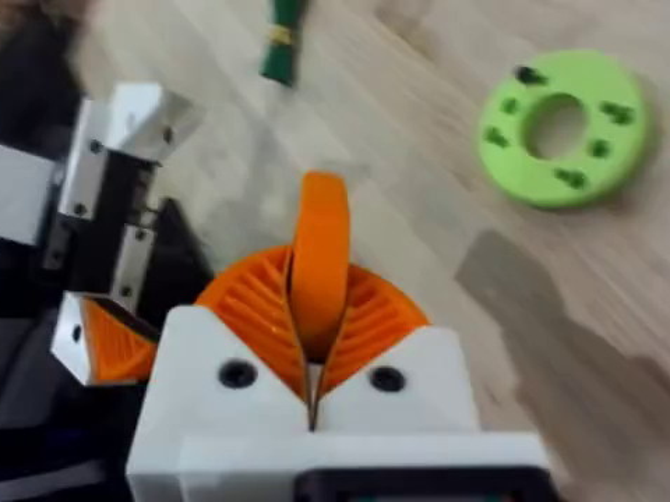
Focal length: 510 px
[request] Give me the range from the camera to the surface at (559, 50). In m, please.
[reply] 0.329 m
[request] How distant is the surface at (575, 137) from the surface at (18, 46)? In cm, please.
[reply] 103.1 cm
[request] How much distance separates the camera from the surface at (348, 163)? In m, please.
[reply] 0.419 m
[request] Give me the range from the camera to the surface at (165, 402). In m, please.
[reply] 0.125 m
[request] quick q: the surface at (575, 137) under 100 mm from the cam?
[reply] Nope
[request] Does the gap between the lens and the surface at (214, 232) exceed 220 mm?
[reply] Yep
